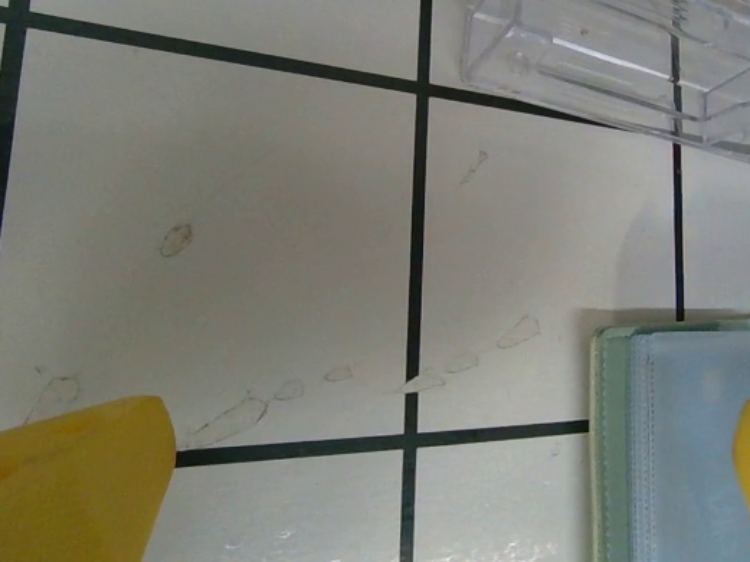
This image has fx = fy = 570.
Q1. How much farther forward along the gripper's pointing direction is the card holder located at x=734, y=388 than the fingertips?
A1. Close to 0.078 meters.

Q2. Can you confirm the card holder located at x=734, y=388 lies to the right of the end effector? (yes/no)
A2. Yes

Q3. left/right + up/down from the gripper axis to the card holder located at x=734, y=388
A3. Move 0.097 meters right and 0.064 meters down.

